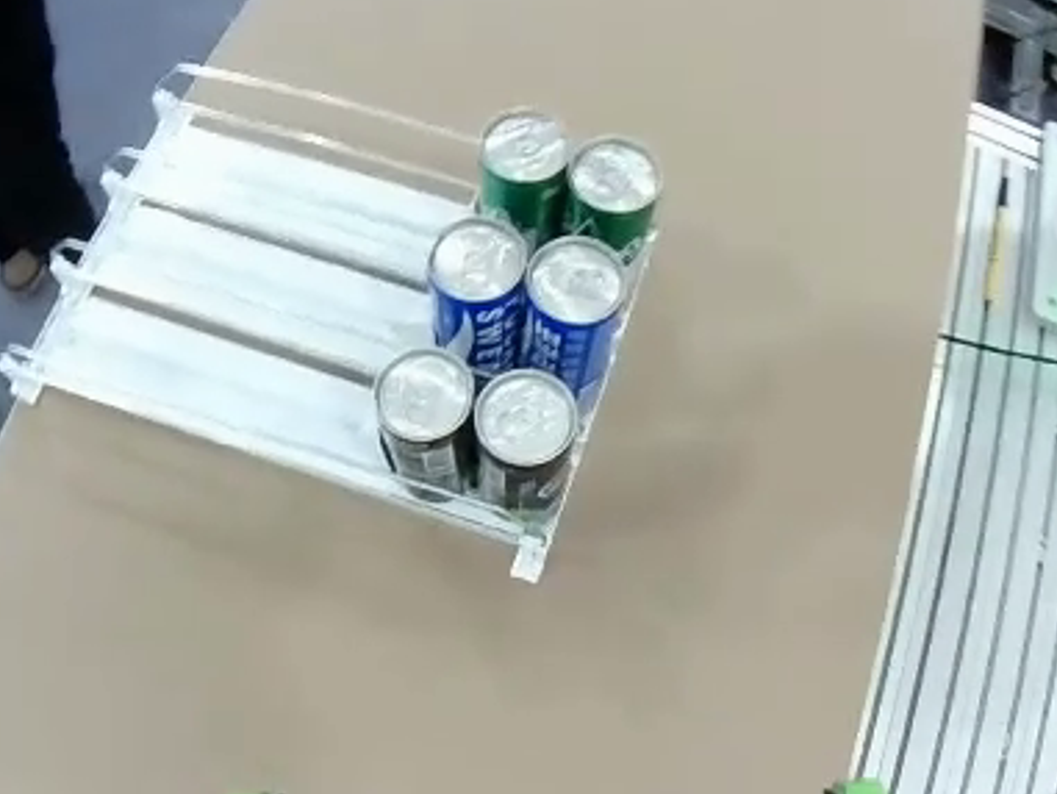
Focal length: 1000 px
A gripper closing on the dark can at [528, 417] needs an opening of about 49mm.
